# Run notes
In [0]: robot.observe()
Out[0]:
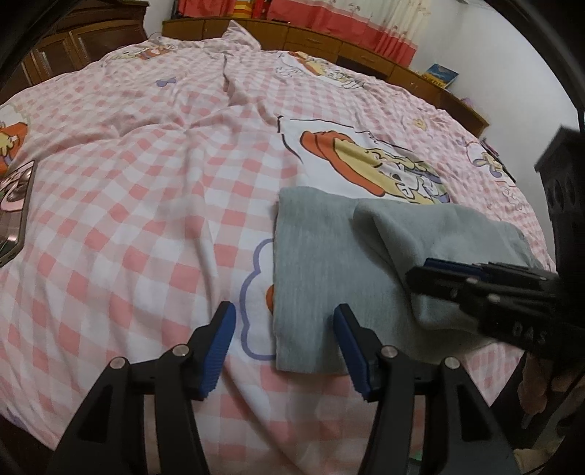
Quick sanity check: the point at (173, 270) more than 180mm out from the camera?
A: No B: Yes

A

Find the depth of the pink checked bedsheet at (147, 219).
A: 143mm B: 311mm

A

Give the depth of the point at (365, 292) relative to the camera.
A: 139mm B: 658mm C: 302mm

A

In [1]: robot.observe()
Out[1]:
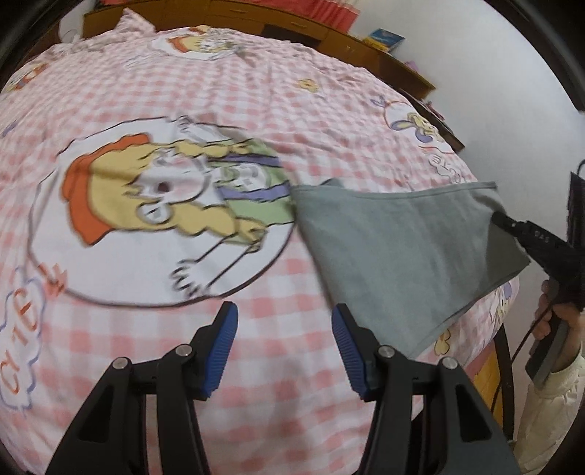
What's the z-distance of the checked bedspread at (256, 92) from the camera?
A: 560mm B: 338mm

B

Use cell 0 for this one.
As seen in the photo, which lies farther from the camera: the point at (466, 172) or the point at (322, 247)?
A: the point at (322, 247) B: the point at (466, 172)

B

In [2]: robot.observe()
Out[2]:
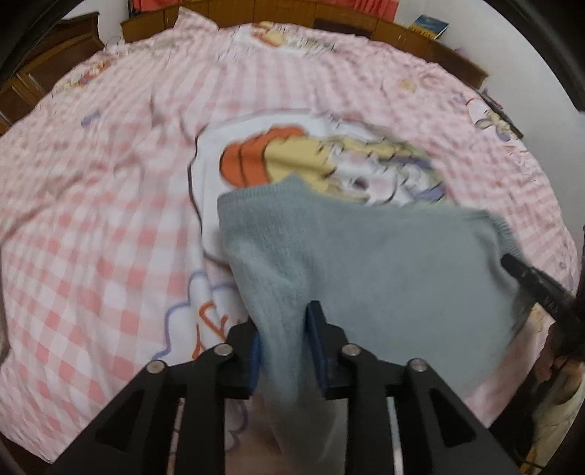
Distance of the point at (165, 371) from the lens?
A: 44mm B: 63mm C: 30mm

B

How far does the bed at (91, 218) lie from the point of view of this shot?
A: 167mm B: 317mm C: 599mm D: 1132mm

A

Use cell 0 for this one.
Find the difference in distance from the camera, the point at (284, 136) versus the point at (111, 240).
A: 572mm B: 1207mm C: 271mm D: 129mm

D

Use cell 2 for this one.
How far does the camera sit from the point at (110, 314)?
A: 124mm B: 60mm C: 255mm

A

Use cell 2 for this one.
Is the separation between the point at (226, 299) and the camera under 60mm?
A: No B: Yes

A

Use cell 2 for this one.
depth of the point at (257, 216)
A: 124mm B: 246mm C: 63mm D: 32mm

A

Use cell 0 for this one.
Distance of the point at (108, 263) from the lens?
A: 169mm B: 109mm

B

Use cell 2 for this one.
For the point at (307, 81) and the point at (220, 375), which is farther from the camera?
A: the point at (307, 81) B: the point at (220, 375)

A

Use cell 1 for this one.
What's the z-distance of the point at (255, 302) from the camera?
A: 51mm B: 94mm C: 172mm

C

